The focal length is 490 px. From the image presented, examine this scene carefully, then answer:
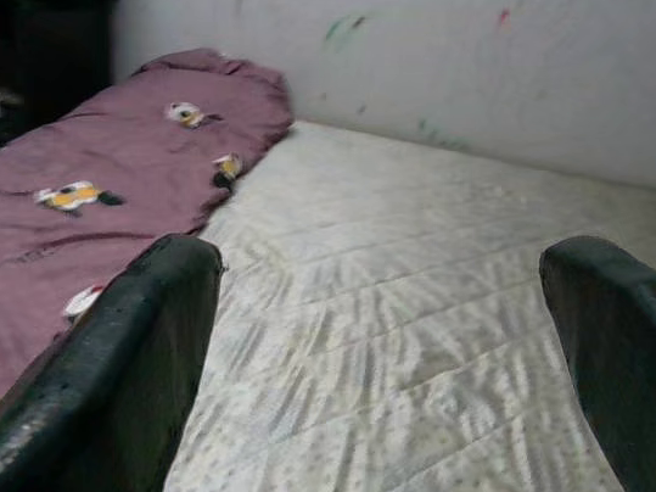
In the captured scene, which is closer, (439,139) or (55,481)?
(55,481)

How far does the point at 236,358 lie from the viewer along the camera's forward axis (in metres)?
0.600

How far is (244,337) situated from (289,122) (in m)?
0.791

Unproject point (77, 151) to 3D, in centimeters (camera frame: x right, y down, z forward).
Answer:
(-49.4, -18.7, 99.3)

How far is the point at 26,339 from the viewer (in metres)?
0.548

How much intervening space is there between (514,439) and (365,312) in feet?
0.819

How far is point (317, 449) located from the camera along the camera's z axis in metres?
0.507

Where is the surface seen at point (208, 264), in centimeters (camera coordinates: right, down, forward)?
(-2.3, 0.4, 9.8)

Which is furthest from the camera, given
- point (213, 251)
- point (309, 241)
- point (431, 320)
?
point (309, 241)

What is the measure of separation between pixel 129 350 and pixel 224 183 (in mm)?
918

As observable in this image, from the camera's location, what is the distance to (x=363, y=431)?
1.749 ft

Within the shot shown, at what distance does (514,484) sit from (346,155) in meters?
0.892

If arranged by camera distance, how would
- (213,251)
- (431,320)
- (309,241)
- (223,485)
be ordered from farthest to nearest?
(309,241) → (431,320) → (223,485) → (213,251)

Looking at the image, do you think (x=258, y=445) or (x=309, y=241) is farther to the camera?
(x=309, y=241)

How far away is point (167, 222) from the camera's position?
0.808m

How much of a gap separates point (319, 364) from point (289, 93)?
3.338 ft

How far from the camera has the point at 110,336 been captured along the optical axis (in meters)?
0.065

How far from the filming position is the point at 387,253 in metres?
0.857

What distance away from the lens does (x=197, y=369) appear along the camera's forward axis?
0.092 metres

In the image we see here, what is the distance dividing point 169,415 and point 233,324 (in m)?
0.585

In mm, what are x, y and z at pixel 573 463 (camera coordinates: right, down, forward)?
(262, 231, 532)

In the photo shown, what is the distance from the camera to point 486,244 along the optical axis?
940mm
